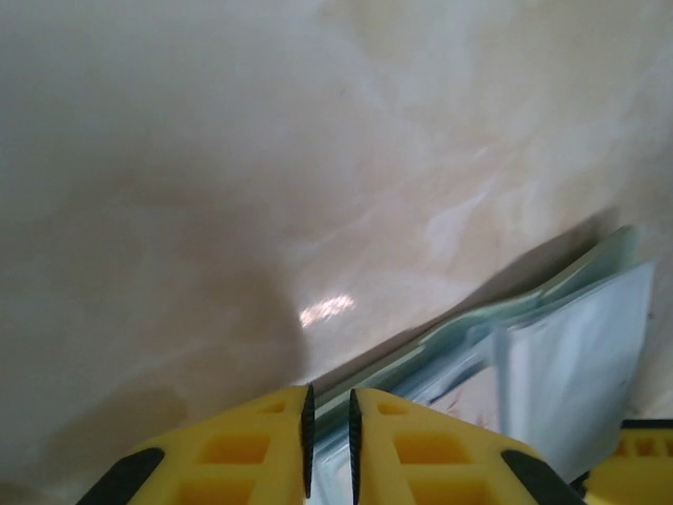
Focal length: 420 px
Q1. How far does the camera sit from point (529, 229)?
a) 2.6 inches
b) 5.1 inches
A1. b) 5.1 inches

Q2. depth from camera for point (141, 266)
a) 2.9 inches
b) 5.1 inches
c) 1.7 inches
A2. a) 2.9 inches

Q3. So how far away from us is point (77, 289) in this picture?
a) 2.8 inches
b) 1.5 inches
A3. a) 2.8 inches

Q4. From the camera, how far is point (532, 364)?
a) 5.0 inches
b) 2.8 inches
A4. a) 5.0 inches

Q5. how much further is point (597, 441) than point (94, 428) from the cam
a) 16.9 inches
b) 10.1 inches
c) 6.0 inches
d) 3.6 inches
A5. d) 3.6 inches

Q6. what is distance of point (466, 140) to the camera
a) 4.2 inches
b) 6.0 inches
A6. a) 4.2 inches

